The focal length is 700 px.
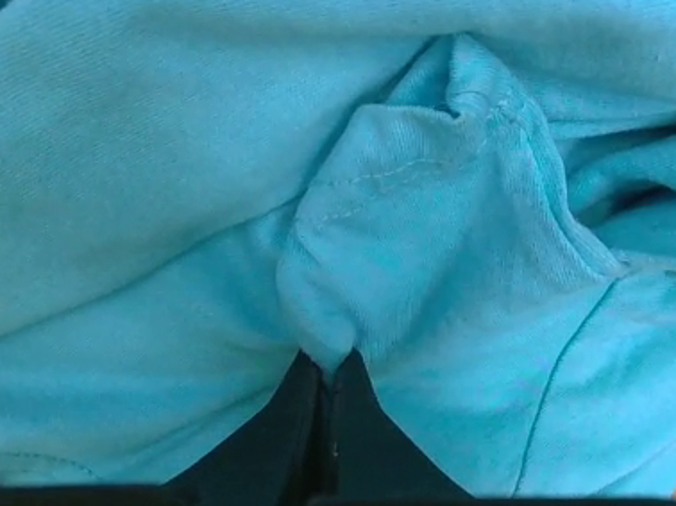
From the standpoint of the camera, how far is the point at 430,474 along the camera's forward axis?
8.1 cm

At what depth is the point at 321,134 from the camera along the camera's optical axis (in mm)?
113

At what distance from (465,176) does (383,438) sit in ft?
0.147

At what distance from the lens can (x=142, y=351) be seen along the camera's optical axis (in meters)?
0.131

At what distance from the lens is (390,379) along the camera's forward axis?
0.421ft

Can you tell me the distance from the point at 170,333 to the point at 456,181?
5.9 cm

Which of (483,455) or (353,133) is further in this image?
(483,455)

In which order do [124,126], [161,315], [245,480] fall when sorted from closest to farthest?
[245,480] → [124,126] → [161,315]

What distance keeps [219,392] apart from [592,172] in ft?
0.262

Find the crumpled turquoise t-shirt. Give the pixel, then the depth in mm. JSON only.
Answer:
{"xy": [428, 217], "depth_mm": 118}

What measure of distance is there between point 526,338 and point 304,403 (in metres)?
0.042

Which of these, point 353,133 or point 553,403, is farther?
point 553,403

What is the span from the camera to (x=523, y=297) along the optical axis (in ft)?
0.385

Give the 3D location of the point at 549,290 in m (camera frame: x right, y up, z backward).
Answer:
(0.035, -0.006, -0.116)

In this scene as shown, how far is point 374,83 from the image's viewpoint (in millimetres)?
110

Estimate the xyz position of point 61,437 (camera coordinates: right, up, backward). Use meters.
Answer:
(-0.052, -0.035, -0.132)

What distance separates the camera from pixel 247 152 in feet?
0.358

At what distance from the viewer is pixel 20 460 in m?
0.135
